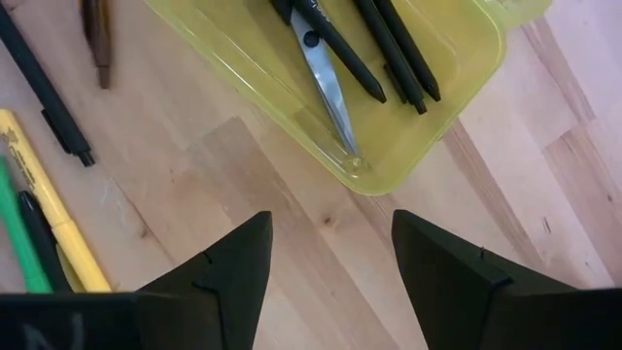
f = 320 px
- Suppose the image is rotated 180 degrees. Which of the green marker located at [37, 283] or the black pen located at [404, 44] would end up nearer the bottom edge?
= the black pen
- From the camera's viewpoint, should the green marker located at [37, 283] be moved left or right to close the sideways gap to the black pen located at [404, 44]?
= right
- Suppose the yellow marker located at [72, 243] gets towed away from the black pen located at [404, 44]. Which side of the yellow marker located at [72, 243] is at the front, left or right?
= left
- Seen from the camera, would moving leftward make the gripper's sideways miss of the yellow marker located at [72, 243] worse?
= no
